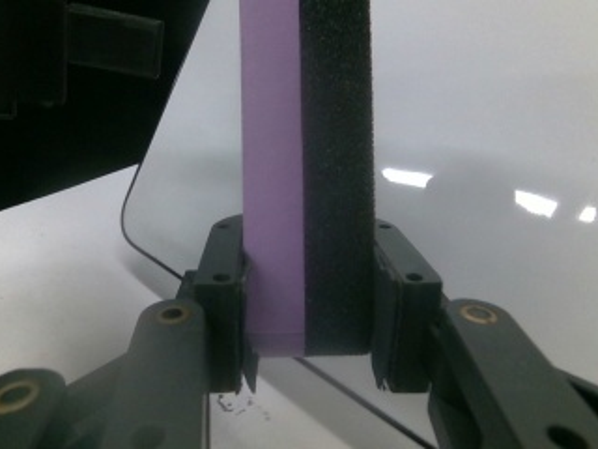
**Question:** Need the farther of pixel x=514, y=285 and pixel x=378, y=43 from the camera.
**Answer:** Pixel x=378, y=43 lies farther out.

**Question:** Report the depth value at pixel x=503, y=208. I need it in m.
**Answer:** I'd estimate 0.164 m.

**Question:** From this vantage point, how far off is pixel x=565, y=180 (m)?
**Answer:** The depth is 0.156 m.

